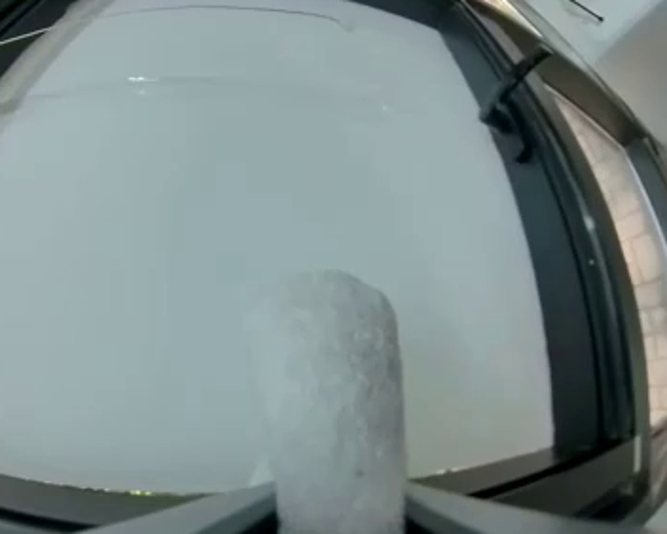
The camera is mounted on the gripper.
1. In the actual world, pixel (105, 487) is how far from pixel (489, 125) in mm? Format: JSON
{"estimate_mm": 521}
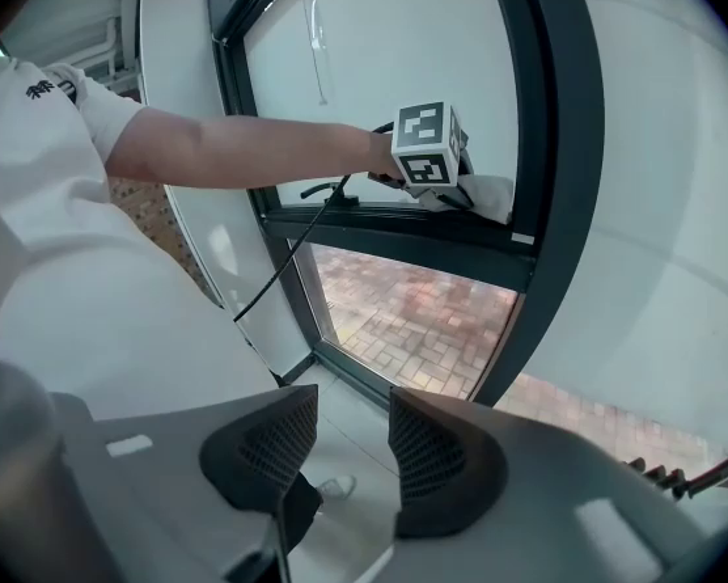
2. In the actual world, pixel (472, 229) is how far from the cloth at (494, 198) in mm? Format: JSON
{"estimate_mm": 59}
